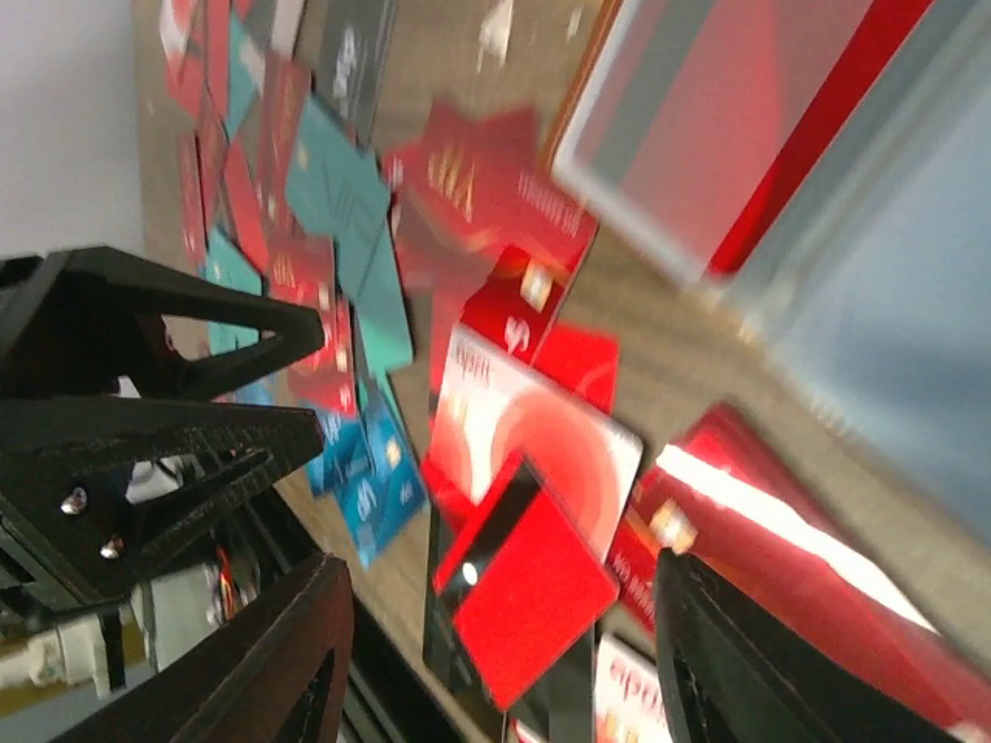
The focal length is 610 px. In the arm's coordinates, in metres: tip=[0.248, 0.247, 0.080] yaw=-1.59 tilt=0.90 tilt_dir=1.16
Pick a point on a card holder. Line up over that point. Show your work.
Card holder: at (883, 310)
Spot straight below the gripper: (726, 495)
Offset right in the picture: about 0.029 m
Offset up in the picture: about 0.044 m
Picture right, in the arm's axes = (cos(yaw), sin(yaw)) = (cos(-1.59), sin(-1.59)) = (-0.019, -1.000)
Picture up, in the arm's axes = (-sin(yaw), cos(yaw)) = (1.000, -0.019)
Move = offset right * picture right + offset up * picture up = 0.029 * (-0.019, -1.000) + 0.044 * (1.000, -0.019) = (0.043, -0.030) m
New position = tip + move = (0.248, 0.247) + (0.043, -0.030) = (0.291, 0.217) m
Length of the move = sqrt(0.043^2 + (-0.030)^2) = 0.052 m
Lined up before moving (within 0.02 m)? 0.052 >= 0.02, so no
